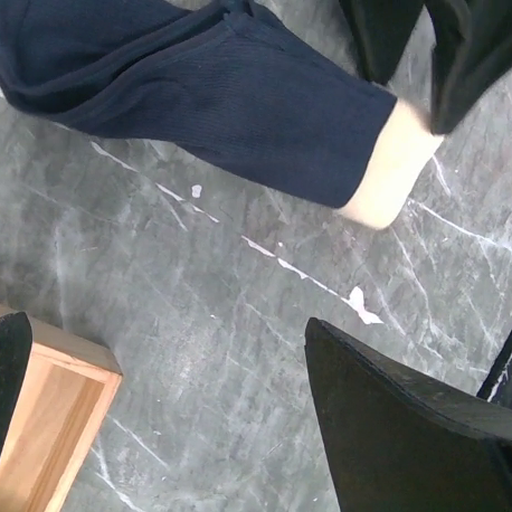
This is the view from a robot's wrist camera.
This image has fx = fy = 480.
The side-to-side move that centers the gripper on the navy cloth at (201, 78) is 1.3 cm to the right.
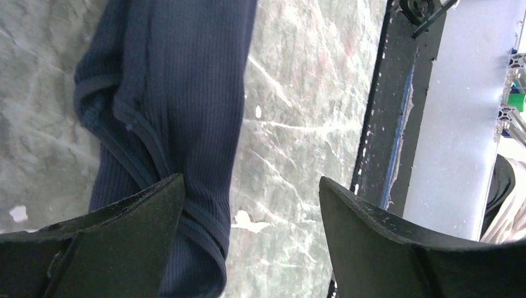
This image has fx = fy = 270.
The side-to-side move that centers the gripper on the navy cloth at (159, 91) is 4.6 cm to the left.
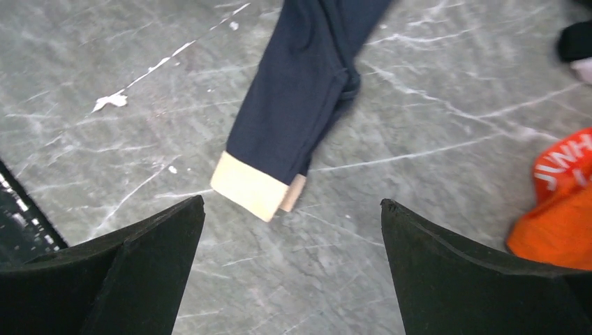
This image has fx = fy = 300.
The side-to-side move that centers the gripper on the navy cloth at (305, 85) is 0.8 cm to the right.
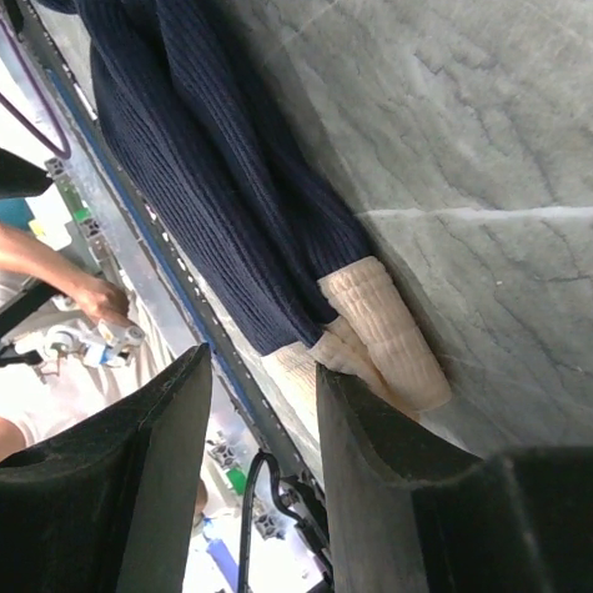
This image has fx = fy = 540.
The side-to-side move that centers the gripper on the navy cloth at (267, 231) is 0.2 cm to the right.
